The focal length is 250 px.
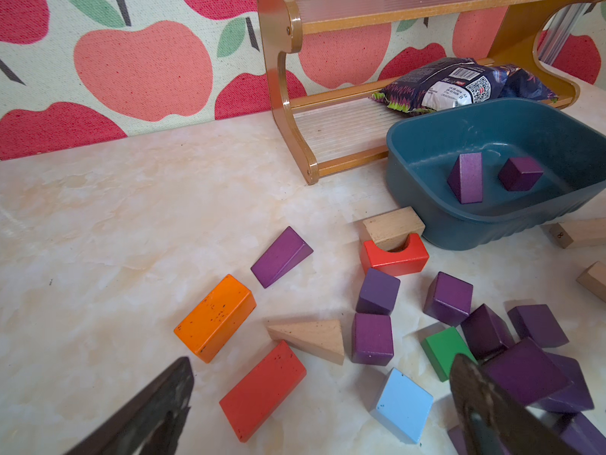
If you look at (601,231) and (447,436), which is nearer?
(447,436)

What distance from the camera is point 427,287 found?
24.8 centimetres

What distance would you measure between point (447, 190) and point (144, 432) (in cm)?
35.0

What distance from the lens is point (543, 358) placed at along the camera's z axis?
0.509ft

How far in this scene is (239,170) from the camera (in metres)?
0.369

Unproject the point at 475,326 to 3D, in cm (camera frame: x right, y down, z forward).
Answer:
(14.1, 7.5, 20.0)

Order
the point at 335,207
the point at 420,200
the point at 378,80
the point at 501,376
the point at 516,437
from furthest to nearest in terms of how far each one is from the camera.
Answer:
the point at 378,80
the point at 335,207
the point at 420,200
the point at 501,376
the point at 516,437

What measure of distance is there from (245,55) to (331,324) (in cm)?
43.5

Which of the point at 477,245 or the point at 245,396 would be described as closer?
the point at 245,396

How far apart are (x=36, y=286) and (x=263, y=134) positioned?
1.046 ft

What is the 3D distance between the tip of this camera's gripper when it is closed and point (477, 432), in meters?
0.054

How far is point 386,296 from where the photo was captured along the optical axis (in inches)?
8.46

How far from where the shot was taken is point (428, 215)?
0.251 meters

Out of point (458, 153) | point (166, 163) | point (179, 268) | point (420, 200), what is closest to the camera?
point (420, 200)

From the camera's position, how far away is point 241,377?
0.701 ft

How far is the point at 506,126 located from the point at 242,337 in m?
0.418

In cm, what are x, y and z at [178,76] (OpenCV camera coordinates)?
(-20.4, -23.4, 42.8)

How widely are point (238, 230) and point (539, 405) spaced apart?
30.0 cm

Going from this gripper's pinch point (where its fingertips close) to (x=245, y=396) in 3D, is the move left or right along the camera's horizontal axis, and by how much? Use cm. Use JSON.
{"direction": "left", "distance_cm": 4.8}

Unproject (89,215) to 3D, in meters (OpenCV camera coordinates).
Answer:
(-0.261, -0.015, 0.330)

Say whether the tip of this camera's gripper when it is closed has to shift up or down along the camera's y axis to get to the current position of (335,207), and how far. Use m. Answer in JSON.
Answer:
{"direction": "up", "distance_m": 0.073}

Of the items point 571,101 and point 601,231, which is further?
point 571,101

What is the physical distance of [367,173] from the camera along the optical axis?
1.157 feet

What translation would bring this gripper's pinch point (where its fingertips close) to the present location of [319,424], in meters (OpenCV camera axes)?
(0.007, 0.088, 0.095)

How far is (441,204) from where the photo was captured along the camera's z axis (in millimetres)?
225

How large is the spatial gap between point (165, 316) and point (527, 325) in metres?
0.321

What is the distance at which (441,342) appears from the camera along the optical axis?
0.671 ft
